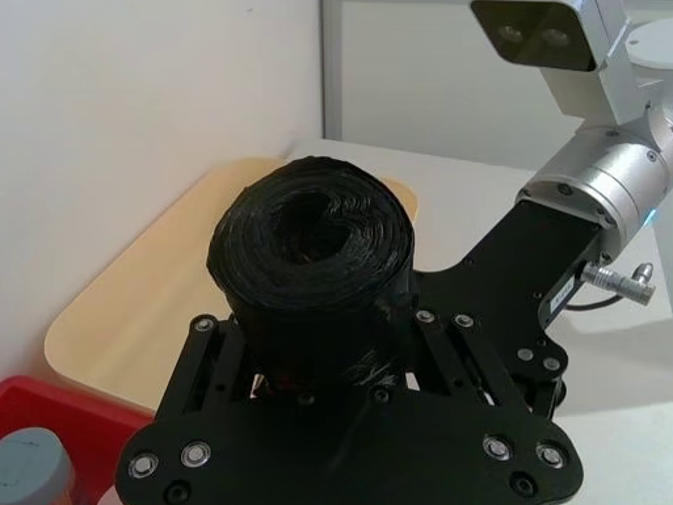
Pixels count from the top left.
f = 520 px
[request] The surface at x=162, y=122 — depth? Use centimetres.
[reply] The depth is 51.3 cm.
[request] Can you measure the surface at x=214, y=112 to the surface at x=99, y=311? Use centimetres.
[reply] ~27.1 cm
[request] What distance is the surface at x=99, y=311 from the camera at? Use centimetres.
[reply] It's about 46.7 cm away.
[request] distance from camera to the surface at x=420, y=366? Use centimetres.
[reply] Approximately 14.6 cm.
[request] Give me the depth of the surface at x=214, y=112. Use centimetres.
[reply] That's 60.4 cm.
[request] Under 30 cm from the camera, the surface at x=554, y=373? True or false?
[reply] True.
